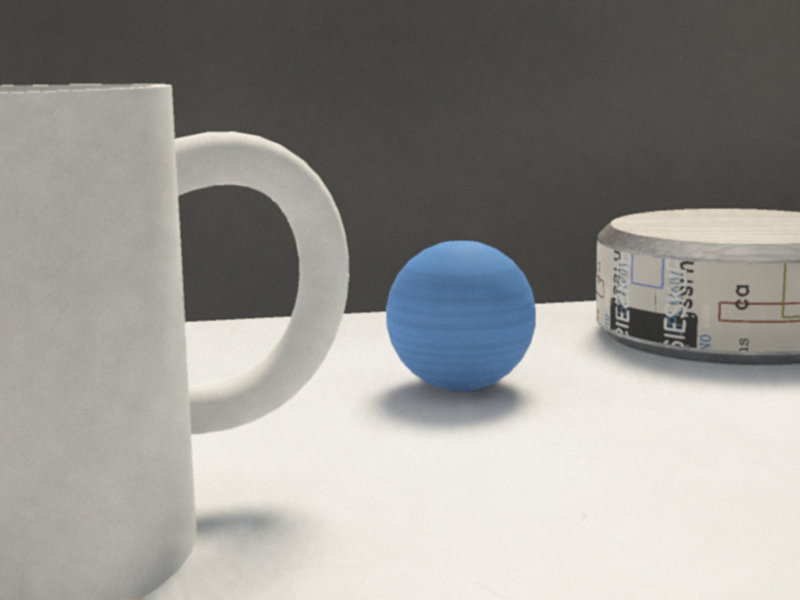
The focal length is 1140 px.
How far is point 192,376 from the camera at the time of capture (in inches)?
12.77

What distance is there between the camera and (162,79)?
0.65m

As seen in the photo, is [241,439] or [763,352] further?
[763,352]

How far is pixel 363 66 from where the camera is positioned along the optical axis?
671 mm

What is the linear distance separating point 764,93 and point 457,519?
0.57 meters

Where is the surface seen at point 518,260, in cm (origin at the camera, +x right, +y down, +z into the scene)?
(7.4, -2.5, 71.0)

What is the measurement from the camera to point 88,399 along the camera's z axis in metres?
0.17

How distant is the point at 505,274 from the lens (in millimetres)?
291

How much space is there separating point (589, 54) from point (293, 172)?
505 mm

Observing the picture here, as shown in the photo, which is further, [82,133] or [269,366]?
[269,366]

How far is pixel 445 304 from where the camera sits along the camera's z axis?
0.934ft

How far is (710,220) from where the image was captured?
36.6 centimetres

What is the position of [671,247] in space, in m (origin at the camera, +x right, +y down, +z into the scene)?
(0.078, -0.015, 0.327)

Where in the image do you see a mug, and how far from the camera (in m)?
(125, 331), 0.180 m

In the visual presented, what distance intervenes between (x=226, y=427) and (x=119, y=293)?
0.180 ft

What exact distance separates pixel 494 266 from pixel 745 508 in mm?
94

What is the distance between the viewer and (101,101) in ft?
0.56

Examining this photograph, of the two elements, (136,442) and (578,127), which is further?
(578,127)
